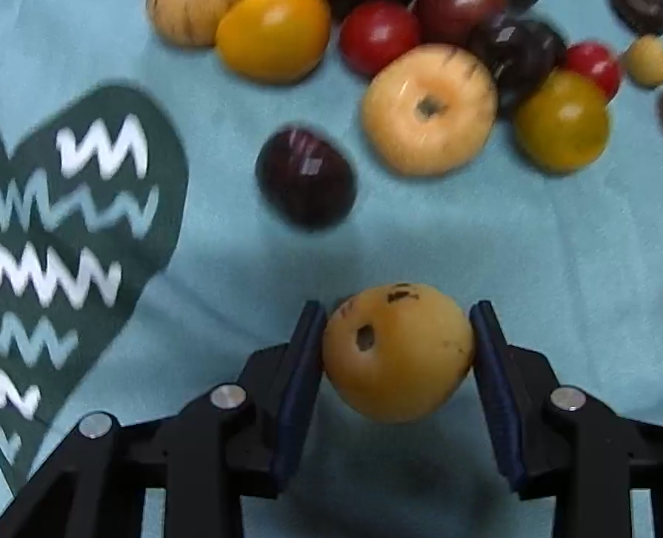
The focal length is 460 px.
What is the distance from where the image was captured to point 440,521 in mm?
141

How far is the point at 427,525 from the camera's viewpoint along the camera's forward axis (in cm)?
14.0

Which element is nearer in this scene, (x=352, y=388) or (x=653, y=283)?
(x=352, y=388)

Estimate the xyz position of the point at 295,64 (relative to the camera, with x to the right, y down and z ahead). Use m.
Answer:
(-0.014, -0.072, 0.150)

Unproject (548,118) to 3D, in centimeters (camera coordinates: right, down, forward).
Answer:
(7.7, -5.3, 14.3)

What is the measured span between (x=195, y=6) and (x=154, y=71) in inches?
1.27

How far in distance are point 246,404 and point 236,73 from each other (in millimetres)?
130

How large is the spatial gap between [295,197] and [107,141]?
0.079 meters

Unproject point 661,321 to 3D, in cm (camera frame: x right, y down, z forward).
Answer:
(14.0, 2.9, 15.9)

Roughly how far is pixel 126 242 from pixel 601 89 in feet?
0.632

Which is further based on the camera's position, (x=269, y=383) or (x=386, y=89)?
(x=386, y=89)

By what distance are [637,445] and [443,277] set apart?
9.8 cm

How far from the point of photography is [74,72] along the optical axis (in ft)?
0.511

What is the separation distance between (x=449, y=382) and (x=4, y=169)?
0.576 ft

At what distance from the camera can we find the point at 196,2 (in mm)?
140

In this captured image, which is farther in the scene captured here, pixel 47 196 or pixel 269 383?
pixel 47 196

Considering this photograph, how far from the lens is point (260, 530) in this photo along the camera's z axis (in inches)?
5.38

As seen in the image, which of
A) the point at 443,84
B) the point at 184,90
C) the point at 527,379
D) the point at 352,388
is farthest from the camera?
the point at 184,90

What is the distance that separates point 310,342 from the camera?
103 millimetres

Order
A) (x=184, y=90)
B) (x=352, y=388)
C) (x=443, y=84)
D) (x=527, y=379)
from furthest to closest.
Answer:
(x=184, y=90) > (x=443, y=84) > (x=352, y=388) > (x=527, y=379)

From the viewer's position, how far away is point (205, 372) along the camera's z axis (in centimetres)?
14.4

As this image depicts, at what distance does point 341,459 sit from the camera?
0.469 ft

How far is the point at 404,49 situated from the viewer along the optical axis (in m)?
0.149
